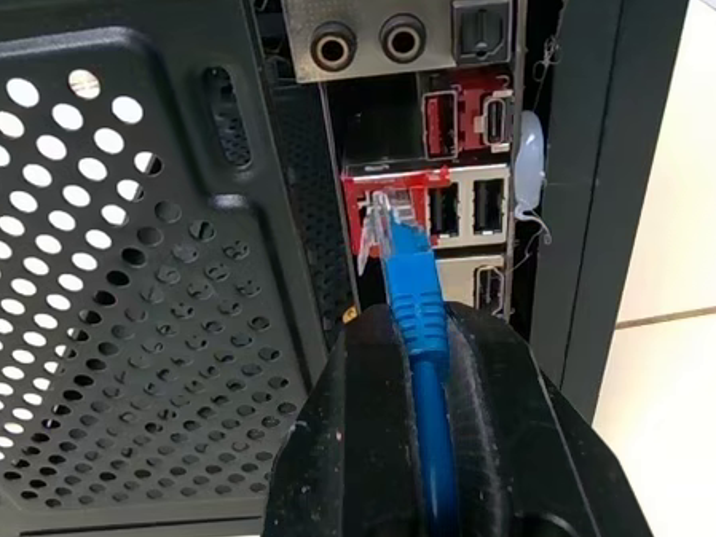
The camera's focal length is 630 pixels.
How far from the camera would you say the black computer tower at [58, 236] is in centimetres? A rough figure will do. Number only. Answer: 12
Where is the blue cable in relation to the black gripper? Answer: The blue cable is held between the fingers of the black gripper.
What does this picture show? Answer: A black gripper holds a blue cable with a clear plug up to the ports on the back of a dark computer case.
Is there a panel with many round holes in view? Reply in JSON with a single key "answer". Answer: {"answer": "yes"}
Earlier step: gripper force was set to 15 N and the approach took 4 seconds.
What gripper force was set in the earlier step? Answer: The gripper force was set to 15 N.
